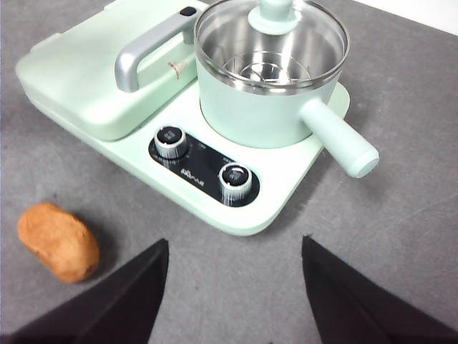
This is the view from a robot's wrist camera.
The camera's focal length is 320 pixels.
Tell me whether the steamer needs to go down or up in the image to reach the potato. down
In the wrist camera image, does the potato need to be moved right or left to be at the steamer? right
